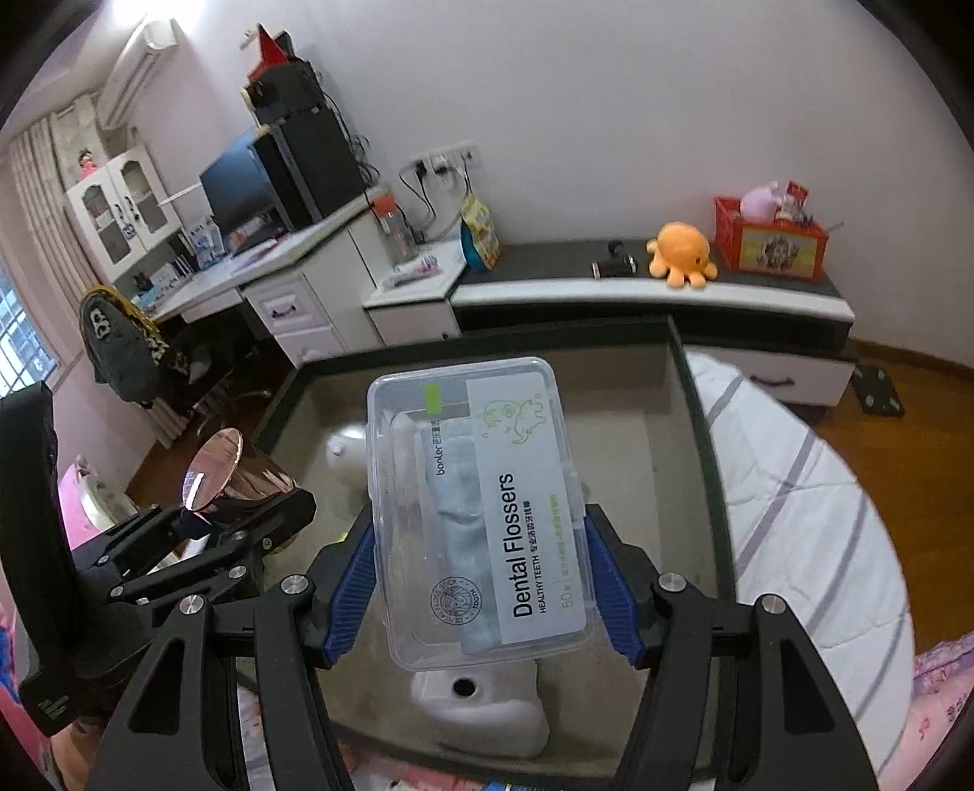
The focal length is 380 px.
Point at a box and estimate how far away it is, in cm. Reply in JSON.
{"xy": [478, 506], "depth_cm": 9.8}
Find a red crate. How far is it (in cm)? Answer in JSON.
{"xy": [779, 248], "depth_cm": 69.1}
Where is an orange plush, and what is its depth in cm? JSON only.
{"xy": [681, 251], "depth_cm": 76.3}
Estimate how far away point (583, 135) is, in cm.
84.0
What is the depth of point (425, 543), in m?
0.098
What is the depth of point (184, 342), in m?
1.261
